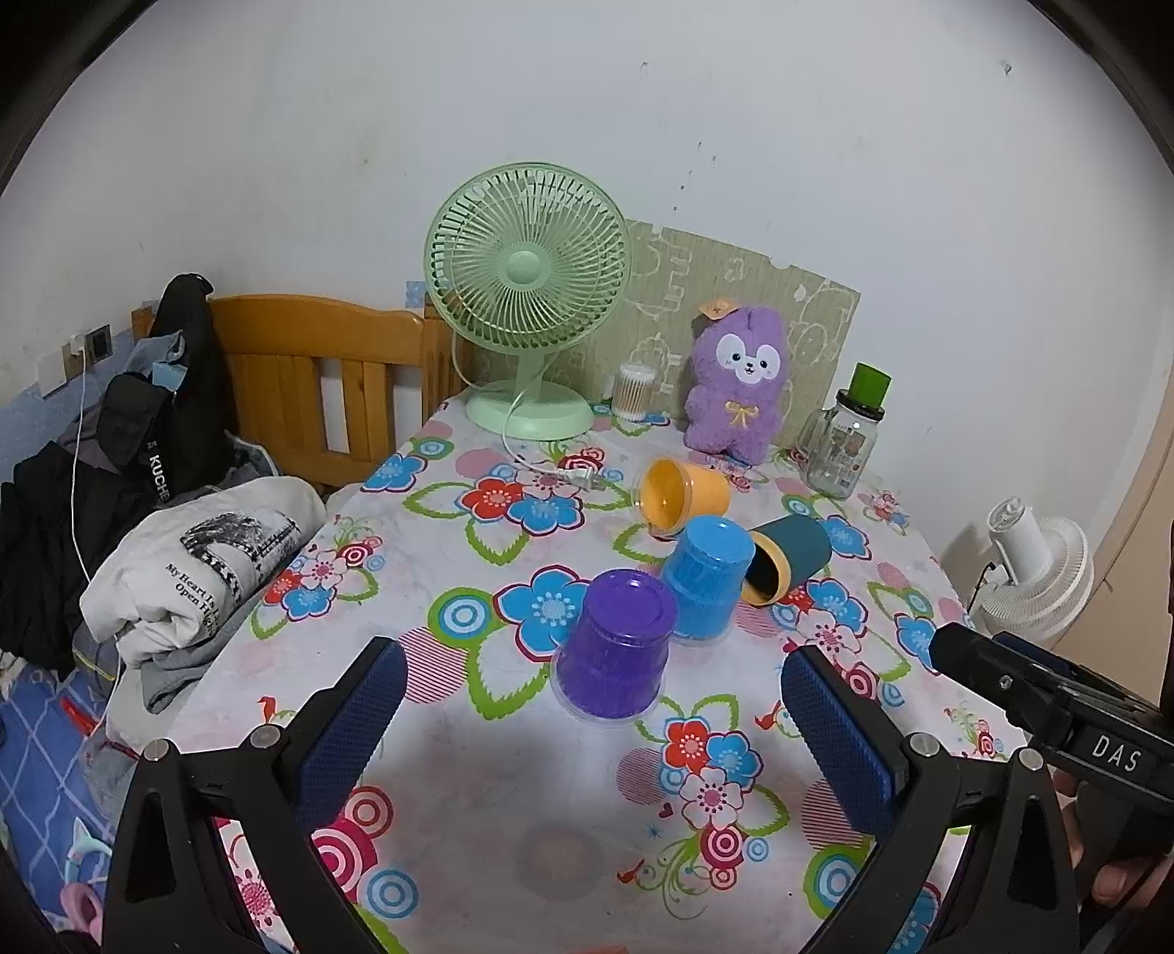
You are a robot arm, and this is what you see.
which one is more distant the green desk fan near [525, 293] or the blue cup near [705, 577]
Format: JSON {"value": "green desk fan"}
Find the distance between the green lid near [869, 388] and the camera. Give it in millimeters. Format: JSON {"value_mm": 490}
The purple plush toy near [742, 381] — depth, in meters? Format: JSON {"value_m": 0.555}
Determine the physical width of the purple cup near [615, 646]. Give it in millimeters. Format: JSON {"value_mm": 57}
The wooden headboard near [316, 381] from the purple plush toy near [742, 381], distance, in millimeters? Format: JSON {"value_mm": 722}
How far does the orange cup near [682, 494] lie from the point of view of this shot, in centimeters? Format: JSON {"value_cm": 42.0}
